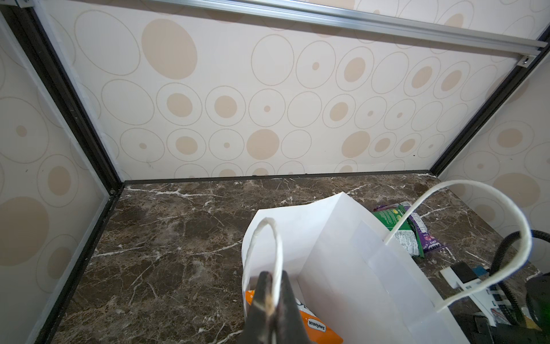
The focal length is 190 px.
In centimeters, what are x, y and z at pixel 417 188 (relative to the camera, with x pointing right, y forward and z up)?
(53.4, 70.6, -5.5)

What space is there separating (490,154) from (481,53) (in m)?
0.334

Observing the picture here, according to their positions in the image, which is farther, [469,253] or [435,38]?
[469,253]

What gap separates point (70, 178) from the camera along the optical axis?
17.08 inches

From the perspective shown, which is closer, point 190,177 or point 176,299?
point 176,299

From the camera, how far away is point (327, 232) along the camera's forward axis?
275mm

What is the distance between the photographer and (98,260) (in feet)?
1.301

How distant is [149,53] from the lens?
40.1cm

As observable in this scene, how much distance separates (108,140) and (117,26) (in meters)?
0.261

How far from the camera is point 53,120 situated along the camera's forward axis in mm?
394

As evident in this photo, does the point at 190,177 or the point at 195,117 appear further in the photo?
the point at 190,177

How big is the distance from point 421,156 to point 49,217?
112.9 cm

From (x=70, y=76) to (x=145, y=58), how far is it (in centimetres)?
15.4

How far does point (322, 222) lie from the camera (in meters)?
0.266

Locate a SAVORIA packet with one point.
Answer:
(315, 326)

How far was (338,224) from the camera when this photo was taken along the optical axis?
0.839 ft

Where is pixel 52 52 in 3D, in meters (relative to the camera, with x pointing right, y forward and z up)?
(-0.411, 0.356, 0.208)

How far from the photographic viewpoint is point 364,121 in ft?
2.042
